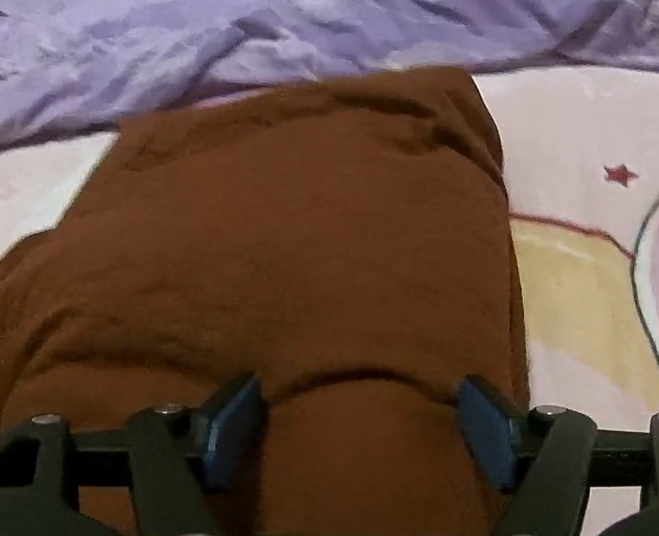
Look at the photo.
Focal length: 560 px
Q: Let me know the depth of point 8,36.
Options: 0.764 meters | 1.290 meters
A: 0.764 meters
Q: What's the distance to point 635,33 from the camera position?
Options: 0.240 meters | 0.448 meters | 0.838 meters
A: 0.448 meters
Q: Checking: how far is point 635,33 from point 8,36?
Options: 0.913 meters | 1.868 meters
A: 0.913 meters
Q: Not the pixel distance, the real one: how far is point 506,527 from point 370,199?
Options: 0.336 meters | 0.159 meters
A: 0.159 meters
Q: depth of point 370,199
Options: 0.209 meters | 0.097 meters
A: 0.209 meters
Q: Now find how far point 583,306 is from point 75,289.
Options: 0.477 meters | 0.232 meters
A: 0.232 meters
